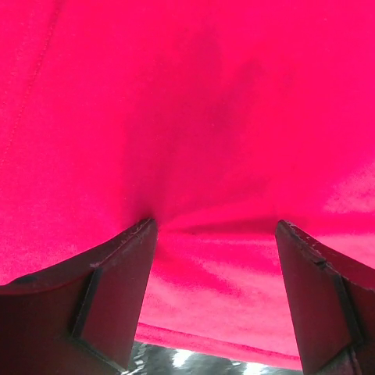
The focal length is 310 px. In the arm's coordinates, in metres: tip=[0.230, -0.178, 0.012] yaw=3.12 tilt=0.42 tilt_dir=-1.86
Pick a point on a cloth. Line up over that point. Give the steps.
Cloth: at (223, 101)
Where the gripper would land: (212, 229)
Error right in the picture ≈ 0.005 m
Error up in the picture ≈ 0.060 m
Picture right, in the arm's axes = (cos(yaw), sin(yaw)) = (cos(3.12), sin(3.12)) = (-1.000, 0.022)
Picture up, in the arm's axes = (-sin(yaw), cos(yaw)) = (-0.022, -1.000)
Move = error right × picture right + error up × picture up = 0.005 × (-1.000, 0.022) + 0.060 × (-0.022, -1.000) = (-0.006, -0.060) m
New position = tip + move = (0.230, -0.178) + (-0.006, -0.060) = (0.224, -0.238) m
Length of the move = √((-0.006)² + (-0.060)²) = 0.060 m
Lined up already (within 0.02 m)? 0.060 ≥ 0.02, so no
